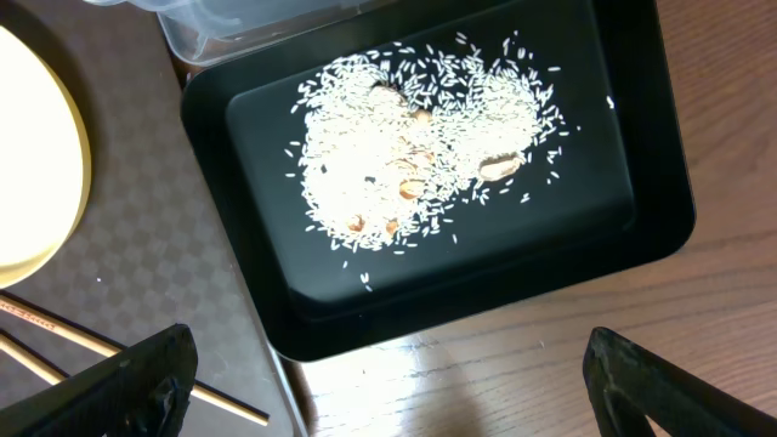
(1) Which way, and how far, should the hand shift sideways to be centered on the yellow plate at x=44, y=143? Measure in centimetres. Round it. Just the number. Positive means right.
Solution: -23
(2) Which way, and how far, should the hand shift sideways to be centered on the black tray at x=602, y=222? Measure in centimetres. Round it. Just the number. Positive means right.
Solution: 15
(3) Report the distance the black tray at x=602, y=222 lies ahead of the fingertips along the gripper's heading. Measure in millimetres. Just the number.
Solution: 175
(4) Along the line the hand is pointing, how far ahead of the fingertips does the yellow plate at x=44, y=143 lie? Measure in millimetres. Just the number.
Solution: 186
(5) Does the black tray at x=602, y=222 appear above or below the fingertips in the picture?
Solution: above
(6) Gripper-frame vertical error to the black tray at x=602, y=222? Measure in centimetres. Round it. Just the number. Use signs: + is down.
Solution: 5
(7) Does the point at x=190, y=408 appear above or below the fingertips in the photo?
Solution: below
